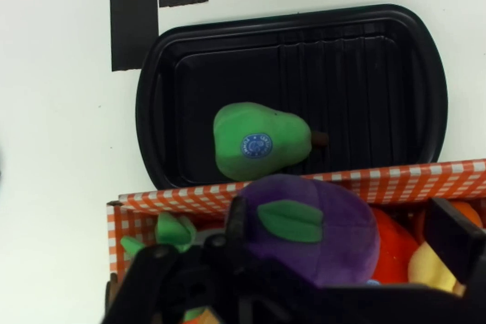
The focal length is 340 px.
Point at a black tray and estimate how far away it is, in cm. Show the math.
Position in the image: (340, 67)
Edge pixels: (136, 110), (445, 79)
Size in pixels = sqrt((445 - 136)^2 + (110 - 79)^2) = 311 px
Actual size: about 25.5 cm
Depth = focal length * actual size / size in pixels = 340 * 25.5 / 311 = 27.9 cm
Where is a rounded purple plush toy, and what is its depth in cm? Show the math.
Position in the image: (332, 256)
Edge pixels: (240, 193), (377, 259)
Size in pixels = sqrt((377 - 240)^2 + (259 - 193)^2) = 152 px
Actual size: about 7.4 cm
Depth = focal length * actual size / size in pixels = 340 * 7.4 / 152 = 16.6 cm
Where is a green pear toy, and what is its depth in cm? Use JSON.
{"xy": [262, 134], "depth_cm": 24.5}
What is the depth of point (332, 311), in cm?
7.6
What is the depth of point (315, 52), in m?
0.30
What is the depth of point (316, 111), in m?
0.30
